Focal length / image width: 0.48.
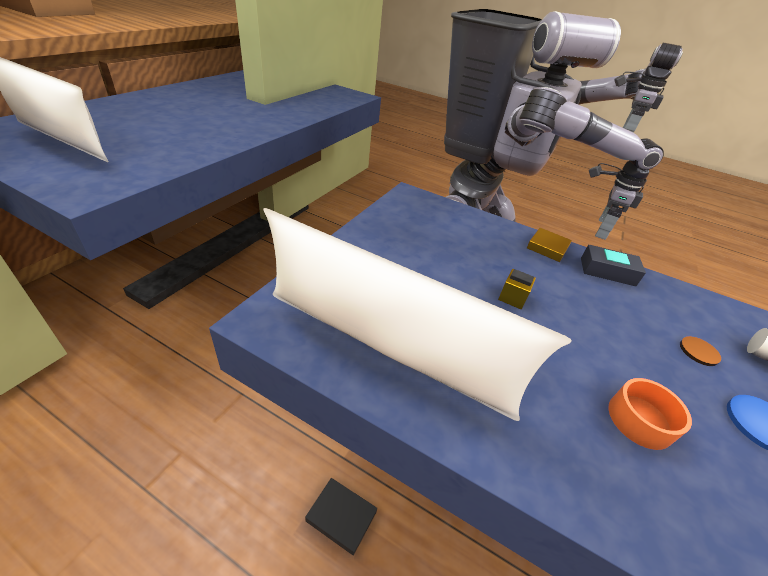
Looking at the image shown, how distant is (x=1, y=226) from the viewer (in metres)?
1.602

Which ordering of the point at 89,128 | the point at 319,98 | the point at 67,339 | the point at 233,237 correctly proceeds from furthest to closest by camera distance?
the point at 233,237
the point at 319,98
the point at 67,339
the point at 89,128

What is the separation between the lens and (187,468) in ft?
4.222

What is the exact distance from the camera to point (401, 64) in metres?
5.122

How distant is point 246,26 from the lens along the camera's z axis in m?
1.701

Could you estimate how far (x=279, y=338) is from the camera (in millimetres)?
776

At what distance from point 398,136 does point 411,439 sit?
11.973 feet

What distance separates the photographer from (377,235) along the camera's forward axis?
3.595ft

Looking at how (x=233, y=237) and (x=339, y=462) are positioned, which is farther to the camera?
(x=233, y=237)

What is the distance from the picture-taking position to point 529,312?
920 millimetres

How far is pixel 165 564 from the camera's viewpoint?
108.9 cm

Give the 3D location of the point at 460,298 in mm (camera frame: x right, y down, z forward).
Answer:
(115, 16, 579)

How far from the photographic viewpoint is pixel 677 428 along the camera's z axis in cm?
68.9

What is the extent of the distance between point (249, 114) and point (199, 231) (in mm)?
847

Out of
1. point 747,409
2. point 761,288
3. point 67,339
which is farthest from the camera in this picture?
point 761,288

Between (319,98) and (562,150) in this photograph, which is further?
(562,150)

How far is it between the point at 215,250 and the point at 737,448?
2148 millimetres

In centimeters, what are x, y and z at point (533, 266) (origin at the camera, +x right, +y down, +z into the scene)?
(41.5, -6.0, 106.6)

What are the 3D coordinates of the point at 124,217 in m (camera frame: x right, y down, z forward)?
(-0.781, -0.212, 1.156)

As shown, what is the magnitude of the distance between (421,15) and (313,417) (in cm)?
535.6

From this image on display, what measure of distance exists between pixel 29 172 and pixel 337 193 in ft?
6.021

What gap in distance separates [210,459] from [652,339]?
1.375 metres

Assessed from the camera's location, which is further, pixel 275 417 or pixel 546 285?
pixel 275 417
